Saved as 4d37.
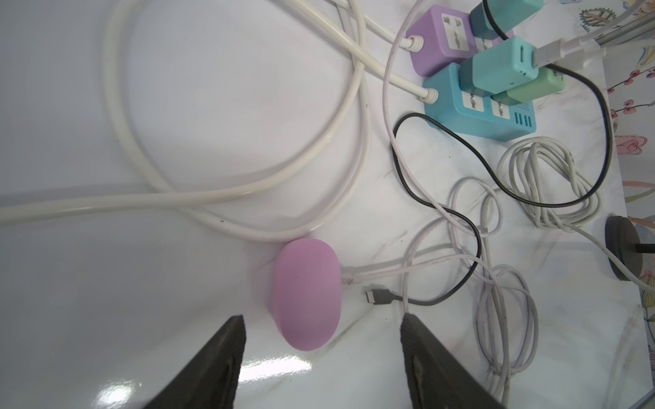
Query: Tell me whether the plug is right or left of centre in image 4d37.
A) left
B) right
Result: B) right
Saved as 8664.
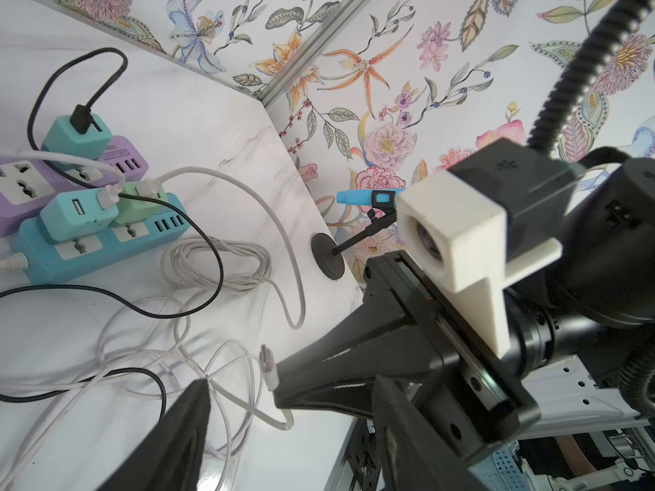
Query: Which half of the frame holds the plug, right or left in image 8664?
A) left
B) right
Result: A) left
